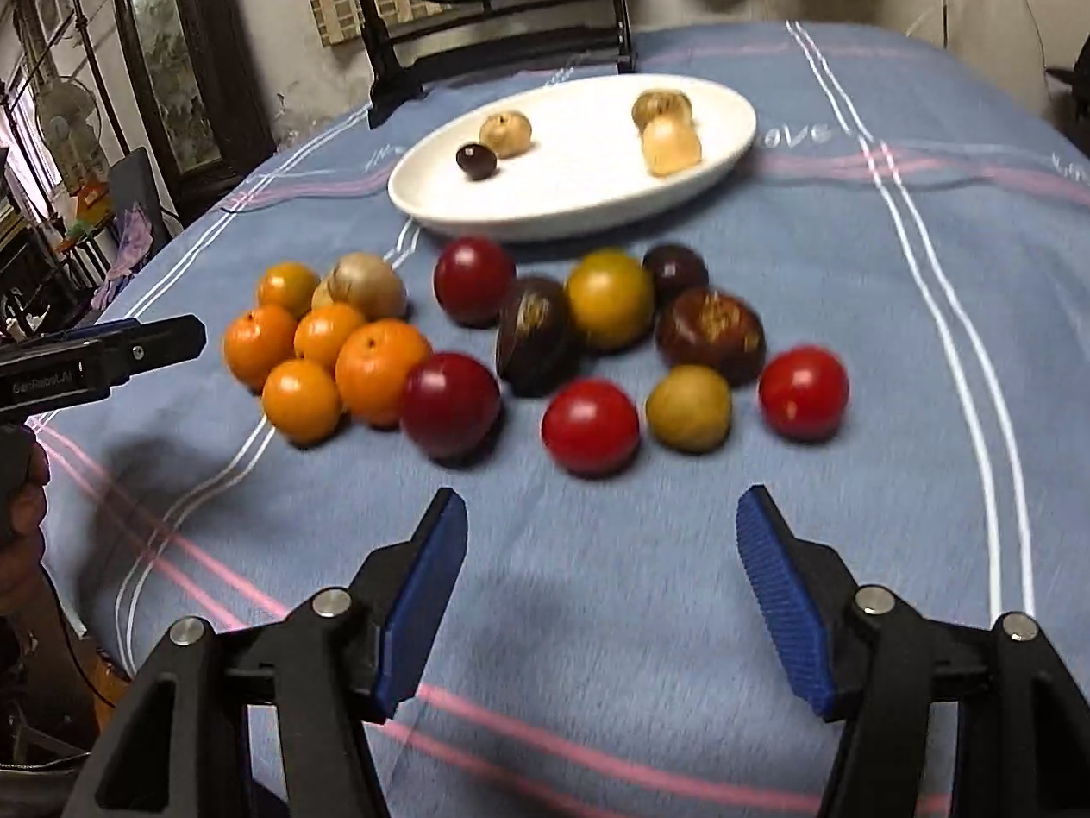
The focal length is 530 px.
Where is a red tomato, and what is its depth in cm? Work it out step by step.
Location: (805, 388)
Edges: (803, 346), (803, 440)
Size in pixels = 440 − 346 = 94 px
Physical size ≈ 3.1 cm
Depth = focal length × physical size ÷ size in pixels = 530 × 3.1 ÷ 94 = 17.5 cm
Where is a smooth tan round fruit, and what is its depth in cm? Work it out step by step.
Location: (690, 404)
Edges: (688, 365), (688, 452)
Size in pixels = 452 − 365 = 87 px
Physical size ≈ 2.9 cm
Depth = focal length × physical size ÷ size in pixels = 530 × 2.9 ÷ 87 = 17.7 cm
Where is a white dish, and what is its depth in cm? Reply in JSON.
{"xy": [585, 179], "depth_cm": 33.7}
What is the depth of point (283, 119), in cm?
141.8
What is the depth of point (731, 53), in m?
0.534
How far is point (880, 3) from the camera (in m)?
0.889
